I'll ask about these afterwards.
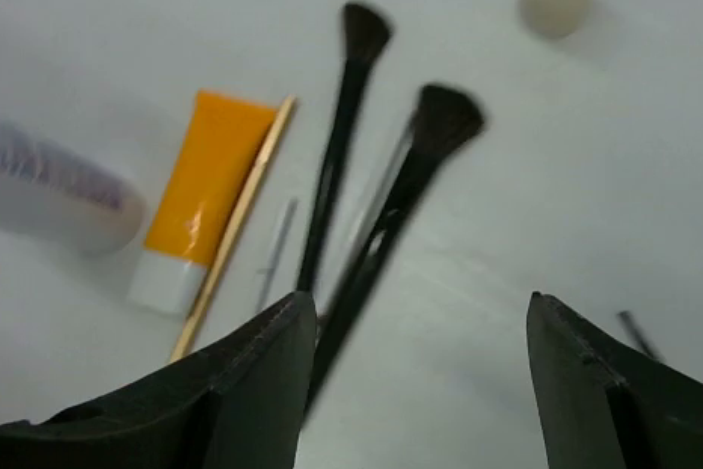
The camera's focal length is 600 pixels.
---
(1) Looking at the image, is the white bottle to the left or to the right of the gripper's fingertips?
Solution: Left
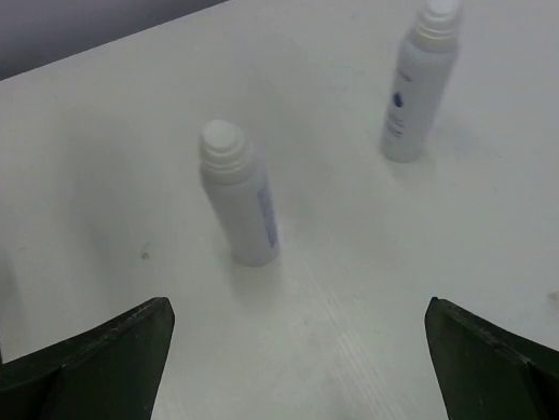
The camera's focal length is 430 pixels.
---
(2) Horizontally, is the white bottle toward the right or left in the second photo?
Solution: Right
